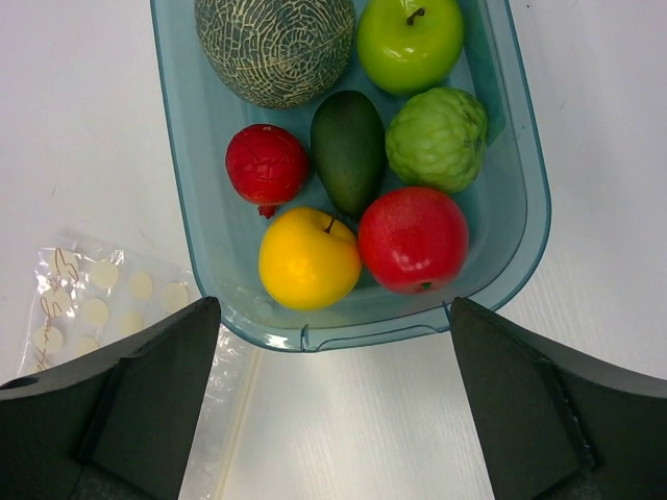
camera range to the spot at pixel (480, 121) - 0.29 m
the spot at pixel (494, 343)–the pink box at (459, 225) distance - Can't see any pink box
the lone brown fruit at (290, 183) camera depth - Lone brown fruit not visible
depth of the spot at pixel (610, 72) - 0.32 m
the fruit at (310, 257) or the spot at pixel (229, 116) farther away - The spot at pixel (229, 116)
